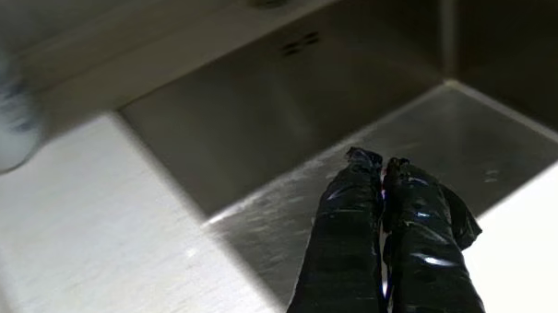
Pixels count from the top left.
How much further from the lens than the surface at (108, 179) is the surface at (338, 76), in cm?
23.9 cm
How far into the scene is the surface at (56, 52), counting from the camera, in cm?
70.2 cm
depth from camera for the surface at (0, 238)
Give it in cm.
52.4 cm
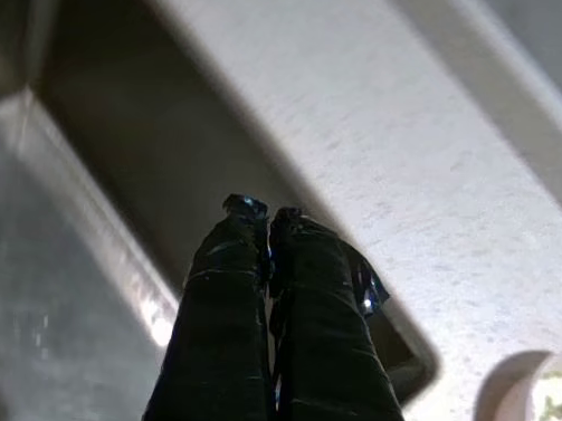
How much further from the lens than the surface at (296, 10) is the surface at (36, 180), in cm?
9.5 cm
How far into the scene is the surface at (456, 241), counting from the camera, in cm?
45.8 cm
depth from camera for the surface at (518, 311)
Give it in cm.
45.6 cm
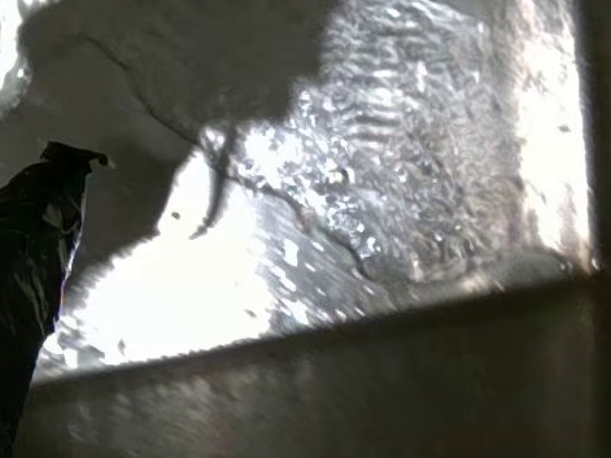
How far into the scene is the surface at (563, 423), counting from the camera, in cm?
32.7 cm
depth from camera for the surface at (321, 445)
Give it in cm.
33.8 cm
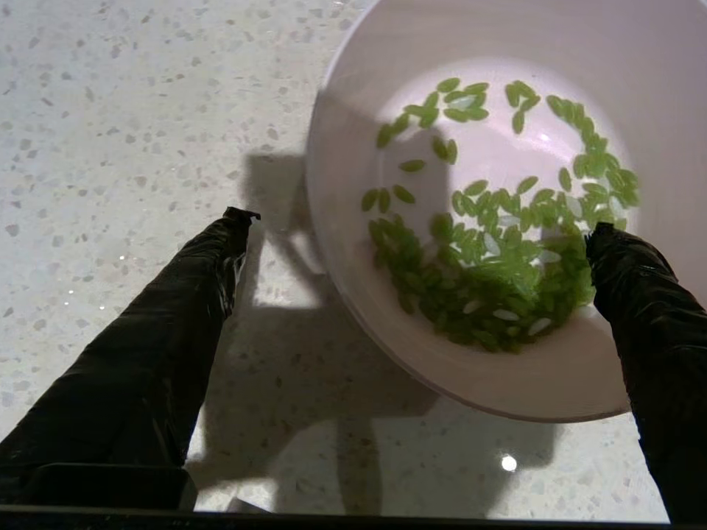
How far into the scene is the surface at (457, 467), counting from the camera, in cm?
14.4 cm
depth from camera for the surface at (15, 40)
Give it in cm.
14.3 cm
